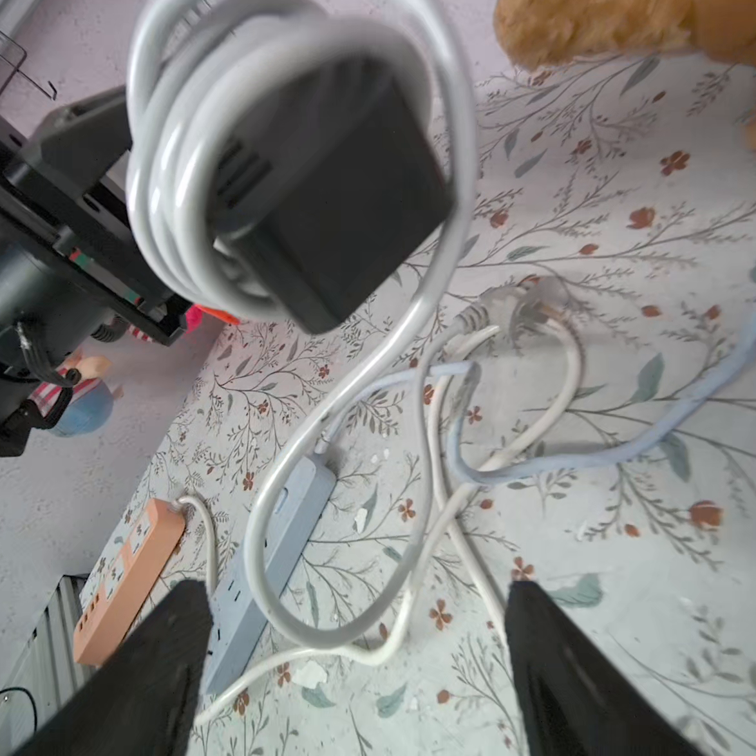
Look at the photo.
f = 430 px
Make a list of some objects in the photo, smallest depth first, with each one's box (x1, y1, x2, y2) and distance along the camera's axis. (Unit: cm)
- white power strip: [203, 455, 336, 695], 32.1 cm
- orange power strip: [73, 498, 185, 665], 44.6 cm

